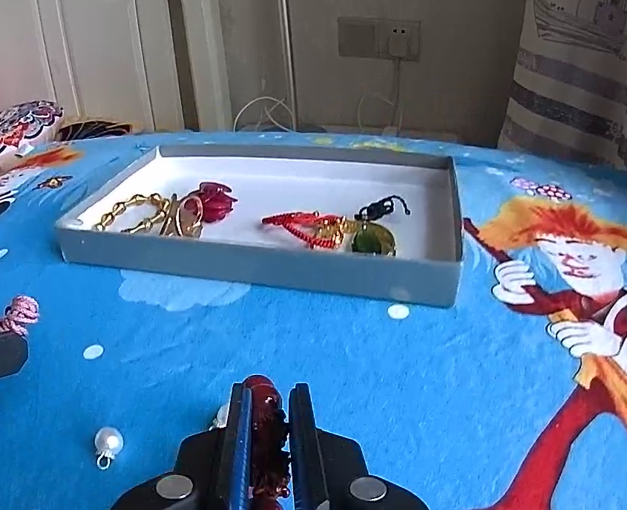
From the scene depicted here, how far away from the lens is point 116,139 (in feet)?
1.824

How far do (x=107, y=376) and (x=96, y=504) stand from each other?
8.1 centimetres

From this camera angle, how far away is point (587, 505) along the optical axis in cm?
15.7

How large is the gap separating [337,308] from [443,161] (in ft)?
0.635

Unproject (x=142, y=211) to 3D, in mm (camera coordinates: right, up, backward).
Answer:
(-152, 41, -391)

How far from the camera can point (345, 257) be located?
267 millimetres

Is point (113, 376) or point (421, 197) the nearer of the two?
point (113, 376)

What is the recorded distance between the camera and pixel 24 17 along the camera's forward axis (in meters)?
0.971

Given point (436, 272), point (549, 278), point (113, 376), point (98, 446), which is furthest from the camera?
point (549, 278)

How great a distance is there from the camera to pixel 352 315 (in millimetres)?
270

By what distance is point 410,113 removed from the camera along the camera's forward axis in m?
0.986

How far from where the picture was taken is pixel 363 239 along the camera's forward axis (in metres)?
0.321

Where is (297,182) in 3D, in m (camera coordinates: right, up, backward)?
(-0.015, 0.067, -0.423)

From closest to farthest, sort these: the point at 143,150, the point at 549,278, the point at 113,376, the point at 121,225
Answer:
the point at 113,376 < the point at 549,278 < the point at 121,225 < the point at 143,150

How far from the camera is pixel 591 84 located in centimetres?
55.6

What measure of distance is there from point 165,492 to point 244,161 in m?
0.393

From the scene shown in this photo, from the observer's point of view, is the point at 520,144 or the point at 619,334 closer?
the point at 619,334

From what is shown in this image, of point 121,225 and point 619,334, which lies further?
point 121,225

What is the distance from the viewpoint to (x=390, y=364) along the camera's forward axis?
0.237 meters

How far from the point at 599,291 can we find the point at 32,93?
4.630 feet

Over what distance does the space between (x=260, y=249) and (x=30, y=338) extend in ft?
0.546

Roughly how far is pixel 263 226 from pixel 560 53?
543mm

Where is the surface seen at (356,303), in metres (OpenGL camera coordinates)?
(0.027, -0.029, -0.280)
